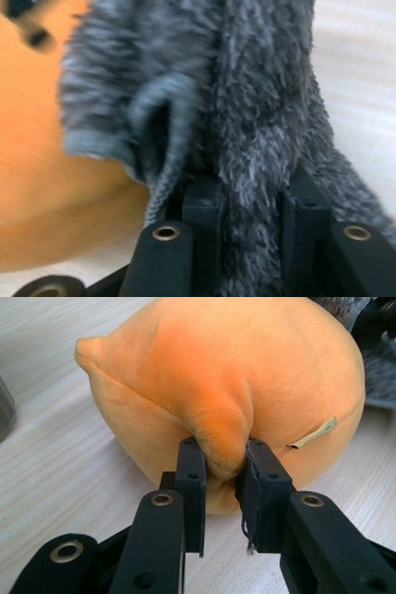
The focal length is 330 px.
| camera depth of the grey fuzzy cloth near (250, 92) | 3.2 inches. |
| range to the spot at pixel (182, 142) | 3.4 inches. |
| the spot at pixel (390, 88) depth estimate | 6.2 inches. |
